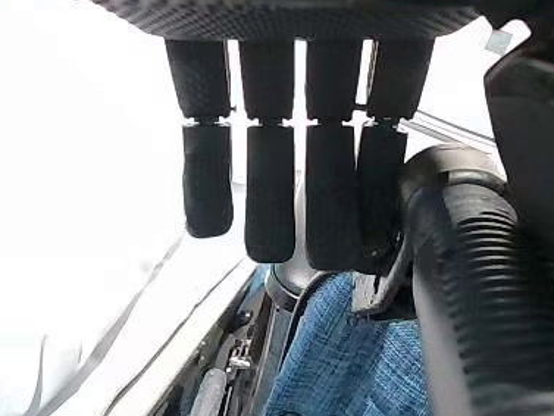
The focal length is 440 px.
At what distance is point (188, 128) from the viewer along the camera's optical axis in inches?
4.69

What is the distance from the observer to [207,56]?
107 millimetres

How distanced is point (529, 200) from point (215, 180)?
0.080 meters

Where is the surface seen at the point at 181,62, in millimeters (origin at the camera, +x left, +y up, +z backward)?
(23, 35, -108)

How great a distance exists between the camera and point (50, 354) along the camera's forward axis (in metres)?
0.252

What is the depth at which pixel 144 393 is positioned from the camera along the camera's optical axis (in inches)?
11.64

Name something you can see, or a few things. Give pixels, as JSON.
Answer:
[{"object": "ribbed grip", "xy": [500, 324]}]

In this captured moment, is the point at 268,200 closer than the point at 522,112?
No

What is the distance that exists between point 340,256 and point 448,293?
0.052 meters

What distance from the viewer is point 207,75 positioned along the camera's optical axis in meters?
0.111

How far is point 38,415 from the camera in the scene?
24.1cm

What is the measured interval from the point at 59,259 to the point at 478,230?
29.2 cm

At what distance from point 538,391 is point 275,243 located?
3.19 inches

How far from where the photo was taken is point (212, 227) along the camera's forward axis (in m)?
0.126

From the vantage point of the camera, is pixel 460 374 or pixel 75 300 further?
pixel 75 300

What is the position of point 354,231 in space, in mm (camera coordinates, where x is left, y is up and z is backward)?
(-20, -6, -112)

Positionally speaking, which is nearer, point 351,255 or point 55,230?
point 351,255

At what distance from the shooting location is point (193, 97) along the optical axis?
0.114m
